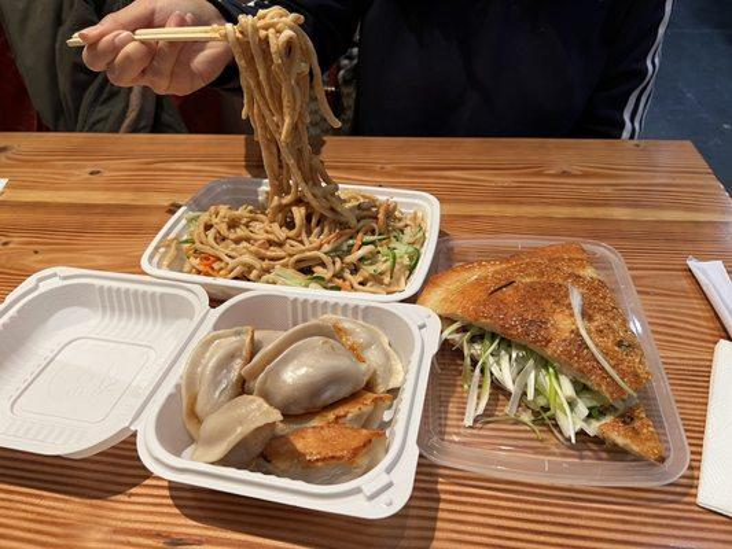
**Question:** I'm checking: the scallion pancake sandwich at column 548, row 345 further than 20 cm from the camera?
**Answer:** Yes

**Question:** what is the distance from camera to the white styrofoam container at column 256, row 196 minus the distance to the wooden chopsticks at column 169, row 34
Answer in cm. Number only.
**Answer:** 9.8

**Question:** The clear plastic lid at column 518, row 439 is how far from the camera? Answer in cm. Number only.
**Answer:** 48.5

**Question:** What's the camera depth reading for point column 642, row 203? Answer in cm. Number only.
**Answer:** 67.1

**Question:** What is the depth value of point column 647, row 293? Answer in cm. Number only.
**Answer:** 58.0

